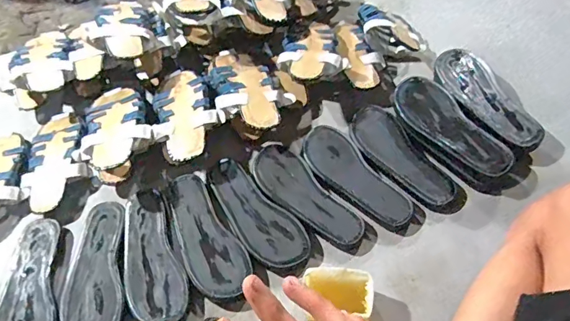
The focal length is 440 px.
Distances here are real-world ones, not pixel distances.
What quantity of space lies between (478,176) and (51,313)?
693mm

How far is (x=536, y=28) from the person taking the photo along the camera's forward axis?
0.913 m

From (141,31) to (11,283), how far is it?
0.494 metres

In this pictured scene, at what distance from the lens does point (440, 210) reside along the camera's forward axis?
71.4 cm

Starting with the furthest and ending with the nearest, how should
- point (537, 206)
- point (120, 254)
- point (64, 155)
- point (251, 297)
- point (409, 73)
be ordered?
point (409, 73), point (64, 155), point (120, 254), point (537, 206), point (251, 297)

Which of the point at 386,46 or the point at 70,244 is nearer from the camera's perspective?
the point at 70,244

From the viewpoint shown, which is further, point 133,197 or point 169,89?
point 169,89

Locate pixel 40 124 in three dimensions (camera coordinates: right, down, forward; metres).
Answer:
(-0.500, -0.074, 0.887)

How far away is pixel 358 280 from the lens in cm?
62.3

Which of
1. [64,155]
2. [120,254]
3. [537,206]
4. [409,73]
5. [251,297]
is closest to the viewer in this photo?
[251,297]

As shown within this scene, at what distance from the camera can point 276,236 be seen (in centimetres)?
70.5

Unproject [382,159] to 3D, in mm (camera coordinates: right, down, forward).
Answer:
(172, -1, 764)

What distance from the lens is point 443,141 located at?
0.739 m

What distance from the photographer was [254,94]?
799 mm

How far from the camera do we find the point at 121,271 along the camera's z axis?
675 millimetres

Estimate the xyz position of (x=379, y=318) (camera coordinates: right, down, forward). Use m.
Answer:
(0.139, 0.230, 0.635)

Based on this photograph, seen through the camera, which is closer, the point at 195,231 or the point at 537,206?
the point at 537,206

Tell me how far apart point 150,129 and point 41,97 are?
0.299 meters

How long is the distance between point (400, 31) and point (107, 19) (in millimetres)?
583

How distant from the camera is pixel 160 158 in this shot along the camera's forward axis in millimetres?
791

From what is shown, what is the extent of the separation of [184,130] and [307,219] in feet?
0.862

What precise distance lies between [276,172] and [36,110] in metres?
0.529

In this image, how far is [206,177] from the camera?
2.498 ft
